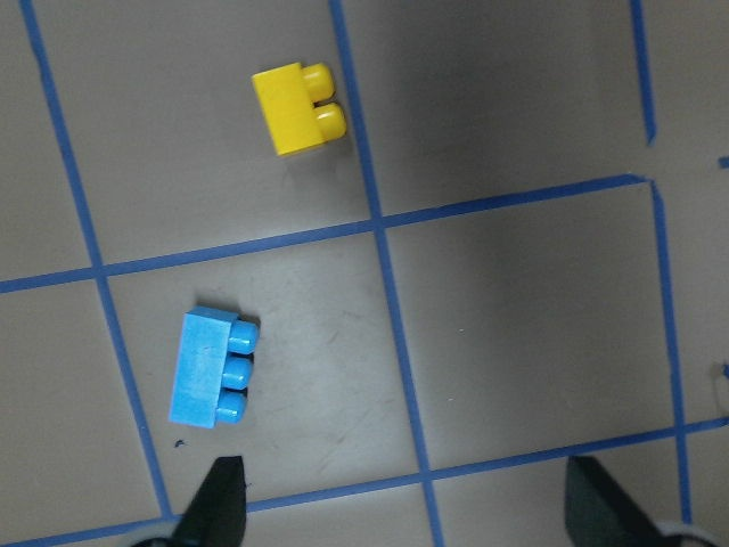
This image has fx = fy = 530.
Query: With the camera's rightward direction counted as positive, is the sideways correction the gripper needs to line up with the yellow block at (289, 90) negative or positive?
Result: negative
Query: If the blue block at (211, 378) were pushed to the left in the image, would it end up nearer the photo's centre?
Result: no
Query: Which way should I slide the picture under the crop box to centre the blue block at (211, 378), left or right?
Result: right
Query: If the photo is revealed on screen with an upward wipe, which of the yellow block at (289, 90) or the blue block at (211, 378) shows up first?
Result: the blue block
